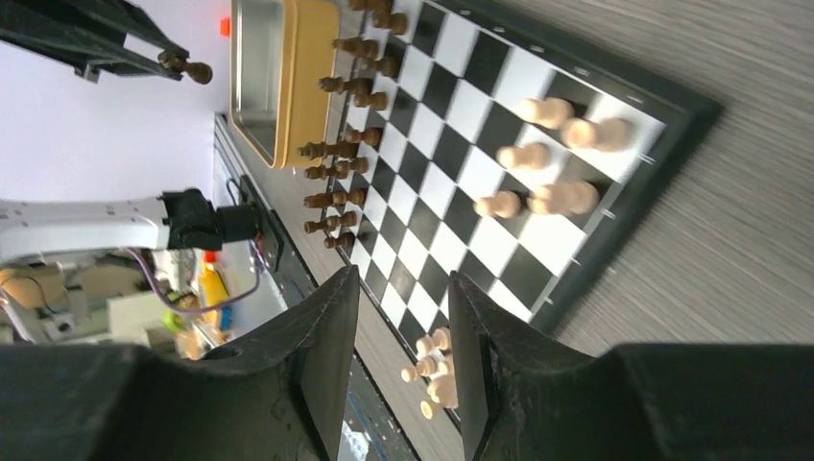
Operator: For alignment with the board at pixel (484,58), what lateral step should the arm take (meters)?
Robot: right 0.049 meters
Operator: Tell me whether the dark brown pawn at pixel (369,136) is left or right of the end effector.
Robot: left
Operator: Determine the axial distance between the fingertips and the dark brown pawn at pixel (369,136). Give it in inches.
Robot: around 8.2 inches
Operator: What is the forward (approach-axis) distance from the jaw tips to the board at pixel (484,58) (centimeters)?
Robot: around 16.6 centimeters
